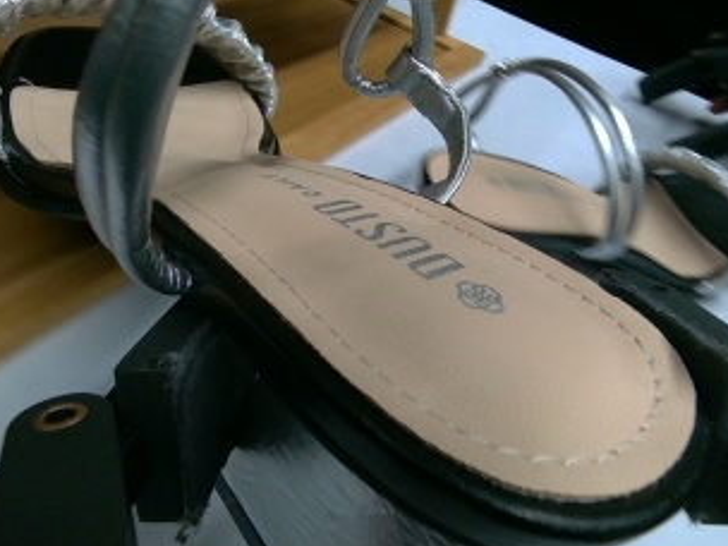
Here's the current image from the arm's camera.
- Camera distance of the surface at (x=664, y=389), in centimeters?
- About 7 centimeters
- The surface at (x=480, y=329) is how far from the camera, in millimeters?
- About 71 millimeters
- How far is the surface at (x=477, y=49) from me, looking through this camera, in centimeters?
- About 41 centimeters
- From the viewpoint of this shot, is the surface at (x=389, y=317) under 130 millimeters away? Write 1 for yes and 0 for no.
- 1
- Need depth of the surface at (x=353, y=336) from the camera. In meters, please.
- About 0.07 meters
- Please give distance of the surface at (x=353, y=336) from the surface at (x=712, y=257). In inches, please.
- About 11 inches
